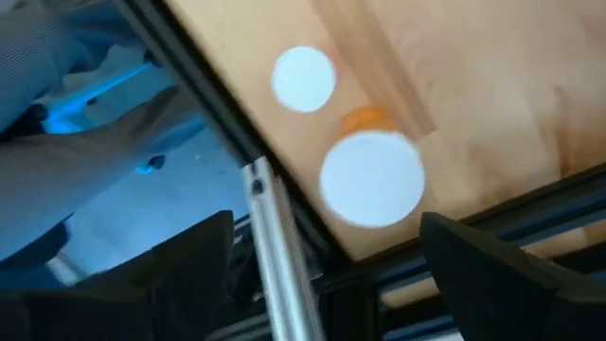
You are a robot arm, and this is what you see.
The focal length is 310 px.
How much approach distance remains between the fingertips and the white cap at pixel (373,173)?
About 25 mm.
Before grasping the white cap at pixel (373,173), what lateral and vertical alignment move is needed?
Right by 19 mm, up by 7 mm.
